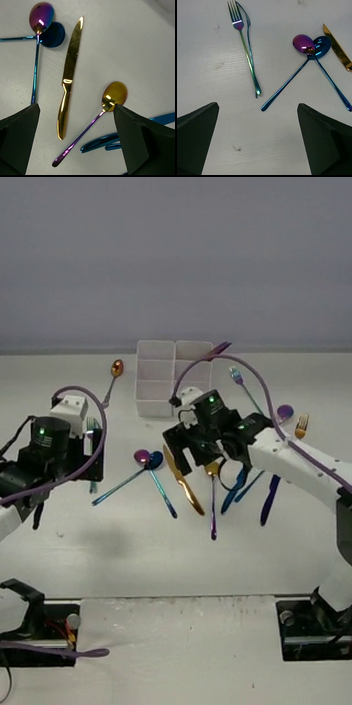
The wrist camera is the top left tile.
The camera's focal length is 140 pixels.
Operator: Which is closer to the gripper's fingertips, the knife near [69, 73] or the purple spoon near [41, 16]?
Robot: The knife.
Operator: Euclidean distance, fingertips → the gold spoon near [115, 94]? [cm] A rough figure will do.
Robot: 11 centimetres.
